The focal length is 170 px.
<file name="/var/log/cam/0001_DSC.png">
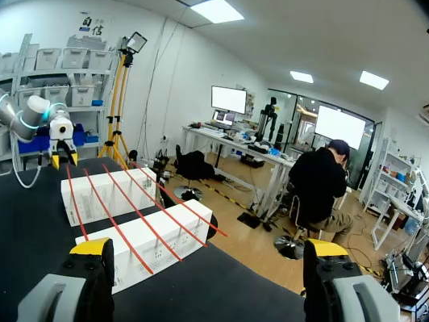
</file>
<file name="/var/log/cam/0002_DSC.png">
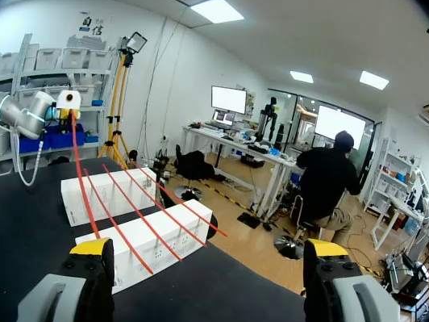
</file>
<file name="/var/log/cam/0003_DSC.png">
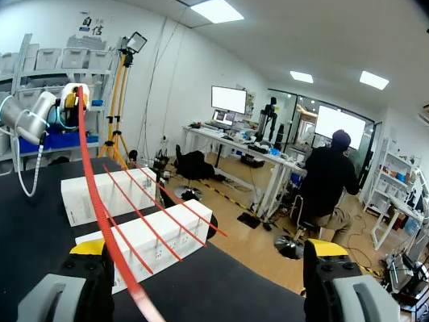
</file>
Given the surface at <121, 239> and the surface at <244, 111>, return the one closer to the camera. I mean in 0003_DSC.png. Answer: the surface at <121, 239>
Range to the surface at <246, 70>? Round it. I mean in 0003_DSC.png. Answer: about 4.3 meters
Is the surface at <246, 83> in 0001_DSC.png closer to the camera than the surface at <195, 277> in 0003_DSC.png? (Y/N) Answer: N
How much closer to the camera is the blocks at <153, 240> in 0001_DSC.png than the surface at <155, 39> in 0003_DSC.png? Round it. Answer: 1.9 meters
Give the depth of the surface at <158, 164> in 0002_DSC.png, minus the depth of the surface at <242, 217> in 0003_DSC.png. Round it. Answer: 0.6 meters
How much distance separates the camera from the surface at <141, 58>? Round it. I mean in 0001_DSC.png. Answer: about 2.1 meters
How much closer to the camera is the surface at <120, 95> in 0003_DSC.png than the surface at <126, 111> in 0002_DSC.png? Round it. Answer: 0.4 meters
